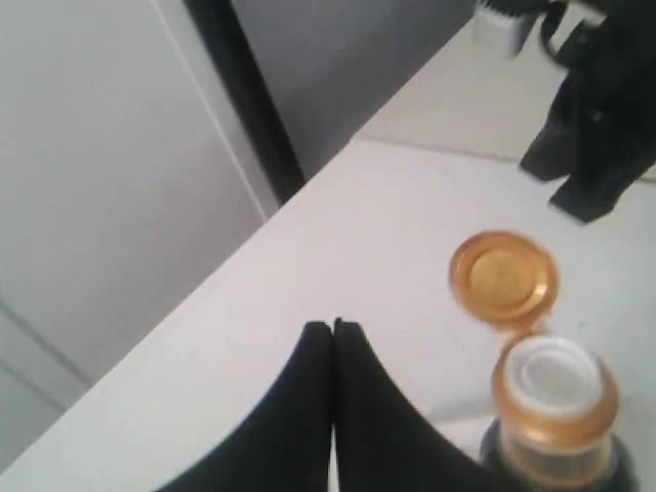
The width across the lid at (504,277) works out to 4 cm.
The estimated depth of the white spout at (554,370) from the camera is 19 cm.
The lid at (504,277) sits 20 cm from the camera.
